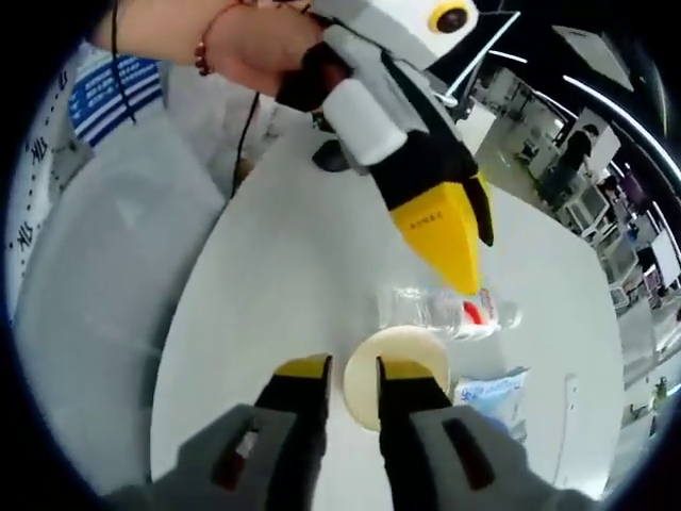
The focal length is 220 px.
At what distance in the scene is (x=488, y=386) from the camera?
0.562ft

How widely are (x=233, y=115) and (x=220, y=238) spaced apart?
46.9 centimetres

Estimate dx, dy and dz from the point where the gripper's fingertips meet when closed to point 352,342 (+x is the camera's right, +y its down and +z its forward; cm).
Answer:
(-0.9, 2.4, 7.3)

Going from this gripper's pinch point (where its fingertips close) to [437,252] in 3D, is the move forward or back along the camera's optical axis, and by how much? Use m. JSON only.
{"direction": "back", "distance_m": 0.051}

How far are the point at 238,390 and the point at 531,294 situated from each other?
42.6 cm

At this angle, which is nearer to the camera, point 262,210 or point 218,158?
point 262,210

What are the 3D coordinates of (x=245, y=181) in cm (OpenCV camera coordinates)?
(-15.4, -11.3, 28.8)

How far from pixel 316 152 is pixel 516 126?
5.148 metres

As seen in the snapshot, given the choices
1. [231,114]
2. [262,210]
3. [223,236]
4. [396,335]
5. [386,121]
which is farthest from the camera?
[231,114]

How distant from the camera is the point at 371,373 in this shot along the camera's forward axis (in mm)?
116

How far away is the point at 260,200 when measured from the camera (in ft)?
0.895

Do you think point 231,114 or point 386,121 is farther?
point 231,114

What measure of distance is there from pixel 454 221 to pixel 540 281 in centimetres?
39.8

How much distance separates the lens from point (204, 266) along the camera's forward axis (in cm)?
20.8

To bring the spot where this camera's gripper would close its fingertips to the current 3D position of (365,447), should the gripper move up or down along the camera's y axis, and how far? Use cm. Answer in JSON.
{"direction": "down", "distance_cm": 11.4}

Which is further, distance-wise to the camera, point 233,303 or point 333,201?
point 333,201

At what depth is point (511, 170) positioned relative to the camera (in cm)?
244.3

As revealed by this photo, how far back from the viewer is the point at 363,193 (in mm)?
316

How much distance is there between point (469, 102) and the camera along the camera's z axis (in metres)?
0.384

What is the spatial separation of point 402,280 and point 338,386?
135 millimetres

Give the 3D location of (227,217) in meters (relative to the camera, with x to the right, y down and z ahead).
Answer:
(-0.155, -0.051, 0.248)

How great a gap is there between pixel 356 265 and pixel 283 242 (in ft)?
0.286

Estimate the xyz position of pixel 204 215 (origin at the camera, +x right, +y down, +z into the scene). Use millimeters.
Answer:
(-179, -53, 229)

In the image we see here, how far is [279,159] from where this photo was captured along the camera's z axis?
32.8 centimetres

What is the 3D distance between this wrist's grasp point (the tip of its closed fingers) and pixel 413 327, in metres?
0.032

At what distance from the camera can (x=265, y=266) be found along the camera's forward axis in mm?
225

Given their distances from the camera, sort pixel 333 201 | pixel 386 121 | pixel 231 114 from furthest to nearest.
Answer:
pixel 231 114, pixel 333 201, pixel 386 121
